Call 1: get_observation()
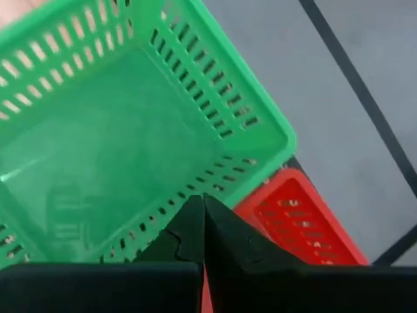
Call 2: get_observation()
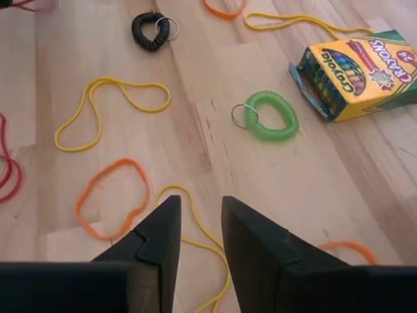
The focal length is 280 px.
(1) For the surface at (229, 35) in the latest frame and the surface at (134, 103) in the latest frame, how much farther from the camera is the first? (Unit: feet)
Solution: The surface at (229, 35) in the latest frame is more remote from the camera than the surface at (134, 103) in the latest frame by 0.2 ft.
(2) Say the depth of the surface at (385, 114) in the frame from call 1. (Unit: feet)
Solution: The distance from the camera to the surface at (385, 114) in the frame from call 1 is 4.7 ft.
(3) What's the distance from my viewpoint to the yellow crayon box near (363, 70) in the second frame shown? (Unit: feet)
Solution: In camera coordinates, the yellow crayon box near (363, 70) in the second frame shown has a depth of 0.9 ft.
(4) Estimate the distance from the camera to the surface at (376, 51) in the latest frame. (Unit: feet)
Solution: The camera is separated from the surface at (376, 51) in the latest frame by 0.9 ft.
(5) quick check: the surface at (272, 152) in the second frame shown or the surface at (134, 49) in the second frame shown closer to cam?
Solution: Depth-wise, of the surface at (272, 152) in the second frame shown and the surface at (134, 49) in the second frame shown, the nearer is the surface at (272, 152) in the second frame shown.
